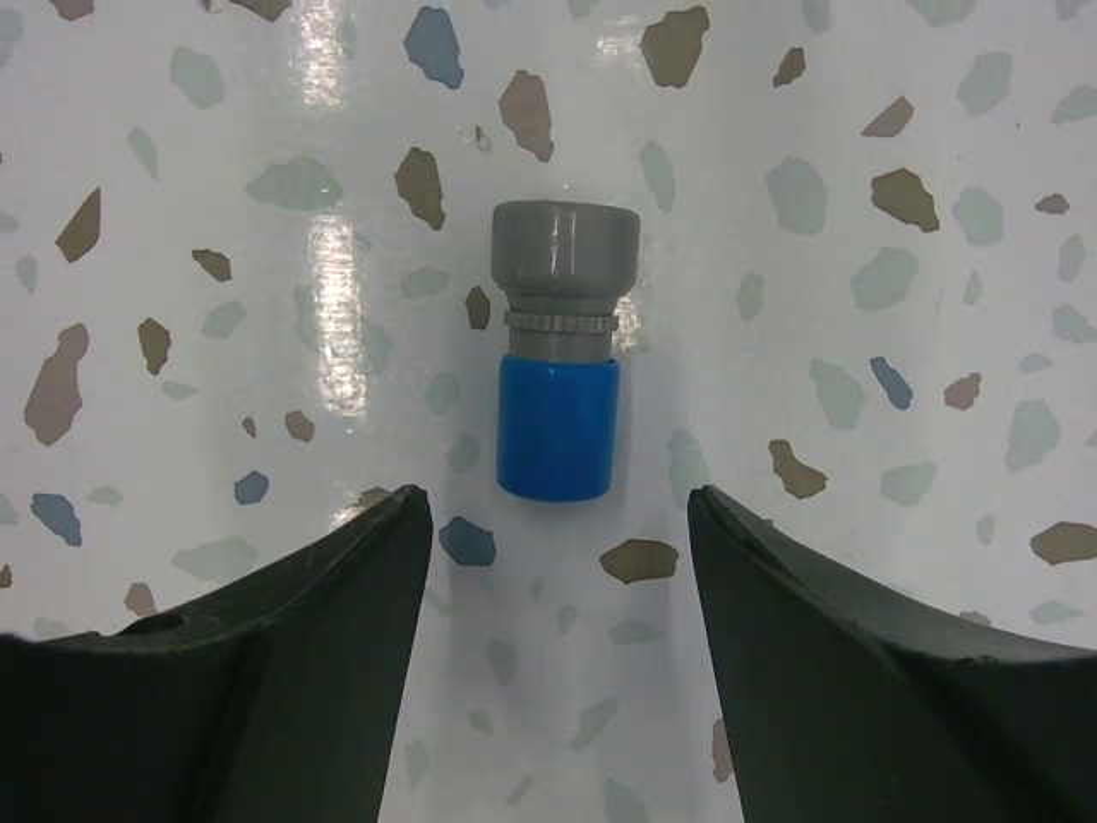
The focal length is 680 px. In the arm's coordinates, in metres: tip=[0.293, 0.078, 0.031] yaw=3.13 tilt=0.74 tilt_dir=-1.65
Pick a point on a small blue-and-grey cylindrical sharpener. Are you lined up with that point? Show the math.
Small blue-and-grey cylindrical sharpener: pixel (561, 256)
Spot straight below the gripper: (555, 502)
Gap right in the picture ≈ 0.000 m
Gap up in the picture ≈ 0.053 m
Picture right, in the arm's axes = (cos(yaw), sin(yaw)) = (cos(3.13), sin(3.13)) = (-1.000, 0.012)
Picture up, in the arm's axes = (-sin(yaw), cos(yaw)) = (-0.012, -1.000)
Move = gap right × picture right + gap up × picture up = 0.000 × (-1.000, 0.012) + 0.053 × (-0.012, -1.000) = (-0.001, -0.053) m
Goal = tip + move = (0.293, 0.078) + (-0.001, -0.053) = (0.292, 0.025) m
Length of the move = √((-0.001)² + (-0.053)²) = 0.053 m
Lined up (within 0.02 m)? 0.053 ≥ 0.02, so no
